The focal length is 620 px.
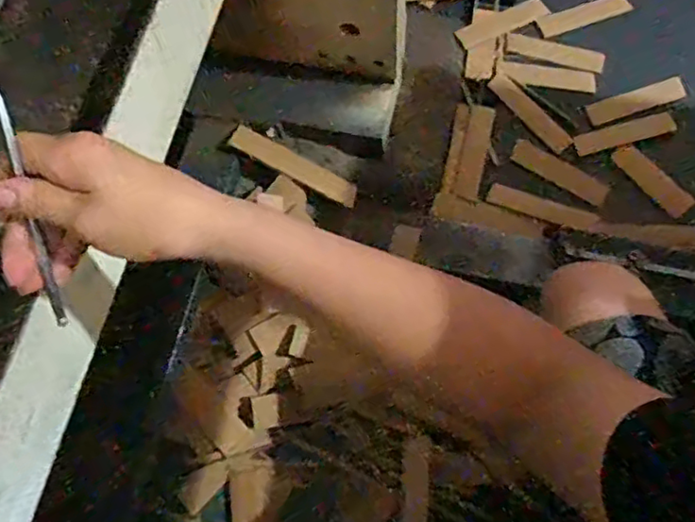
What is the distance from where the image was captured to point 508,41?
3.267ft

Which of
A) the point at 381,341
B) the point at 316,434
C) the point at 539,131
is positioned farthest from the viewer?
the point at 539,131

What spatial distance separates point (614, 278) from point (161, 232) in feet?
1.49

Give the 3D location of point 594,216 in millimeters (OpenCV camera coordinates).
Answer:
(364, -66, 907)

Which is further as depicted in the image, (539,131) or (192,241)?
(539,131)

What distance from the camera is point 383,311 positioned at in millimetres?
369

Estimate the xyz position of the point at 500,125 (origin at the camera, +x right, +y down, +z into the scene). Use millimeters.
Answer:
(241, -215, 962)

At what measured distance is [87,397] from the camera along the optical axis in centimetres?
81.5

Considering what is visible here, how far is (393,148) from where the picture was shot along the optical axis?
34.33 inches

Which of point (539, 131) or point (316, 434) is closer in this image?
point (316, 434)

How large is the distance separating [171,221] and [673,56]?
935mm

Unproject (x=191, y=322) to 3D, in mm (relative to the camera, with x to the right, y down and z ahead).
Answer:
(-208, 80, 852)

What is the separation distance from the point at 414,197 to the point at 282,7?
31.4 cm

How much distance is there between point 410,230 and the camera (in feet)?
2.93

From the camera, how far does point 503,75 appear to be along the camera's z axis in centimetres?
96.9

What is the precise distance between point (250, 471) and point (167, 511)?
0.11m

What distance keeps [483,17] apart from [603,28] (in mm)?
217

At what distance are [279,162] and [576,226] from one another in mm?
435

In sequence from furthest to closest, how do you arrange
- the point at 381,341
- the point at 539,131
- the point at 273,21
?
the point at 539,131, the point at 273,21, the point at 381,341

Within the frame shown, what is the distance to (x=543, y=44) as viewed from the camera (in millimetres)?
989

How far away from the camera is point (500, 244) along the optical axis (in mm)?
886

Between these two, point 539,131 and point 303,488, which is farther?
point 539,131

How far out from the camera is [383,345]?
36.8cm
